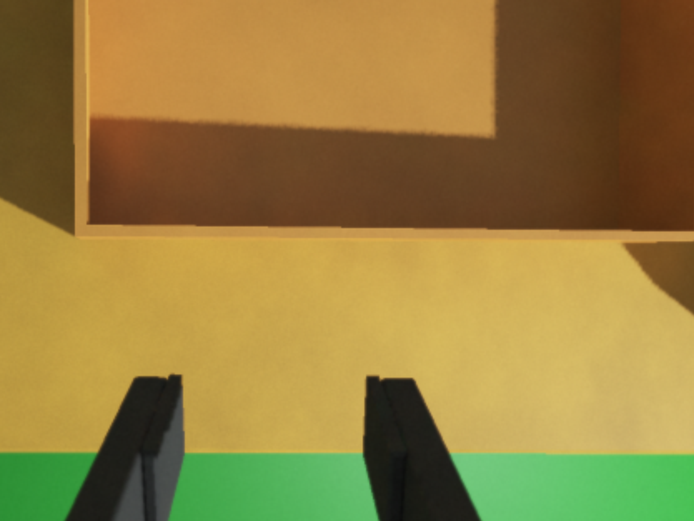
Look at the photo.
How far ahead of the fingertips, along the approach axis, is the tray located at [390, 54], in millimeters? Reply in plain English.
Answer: To be level with the tray located at [390, 54], the gripper must still advance 186 mm.
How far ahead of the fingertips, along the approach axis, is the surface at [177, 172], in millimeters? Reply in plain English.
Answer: To be level with the surface at [177, 172], the gripper must still advance 152 mm.
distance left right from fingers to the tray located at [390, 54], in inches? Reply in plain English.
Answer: Seen from the wrist camera, the tray located at [390, 54] is offset from the fingertips by 1.9 in right.
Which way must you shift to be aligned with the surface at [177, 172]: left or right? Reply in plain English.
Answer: Measured against the claw, the surface at [177, 172] lies left.
